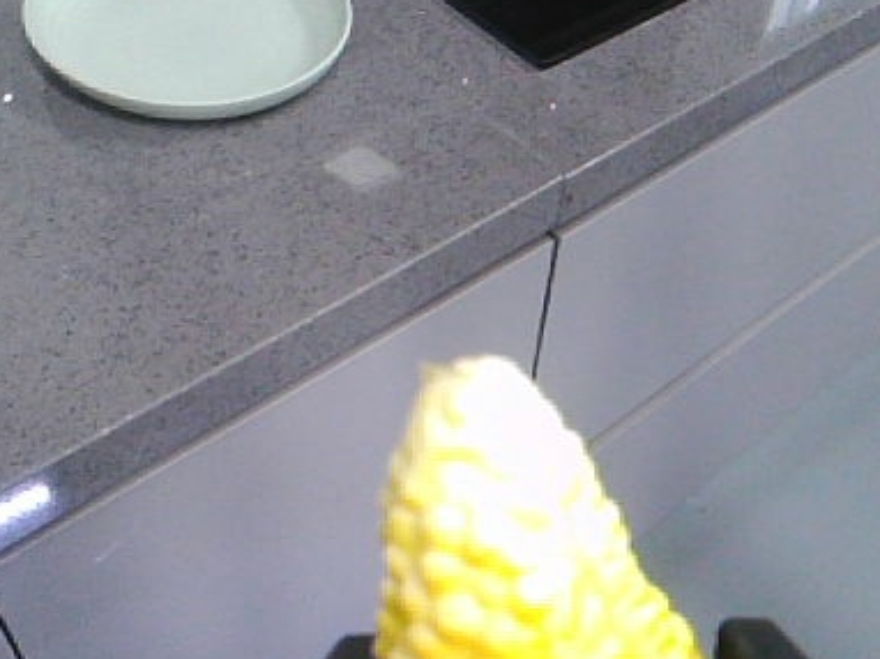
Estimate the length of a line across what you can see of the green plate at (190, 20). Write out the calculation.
Real span ≈ 20.5 cm
Edges: (21, 20), (353, 20)
Span in the image = 353 − 21 = 332 px
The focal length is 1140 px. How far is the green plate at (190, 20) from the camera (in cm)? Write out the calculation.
Depth = focal length × real span ÷ span in the image = 1140 × 20.5 ÷ 332 = 70.4 cm
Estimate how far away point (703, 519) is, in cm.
153.3
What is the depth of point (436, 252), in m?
0.68
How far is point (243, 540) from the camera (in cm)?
77.6
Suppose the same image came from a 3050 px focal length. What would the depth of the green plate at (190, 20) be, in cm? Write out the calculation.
Depth = focal length × real span ÷ span in the image = 3050 × 20.5 ÷ 332 = 188.3 cm
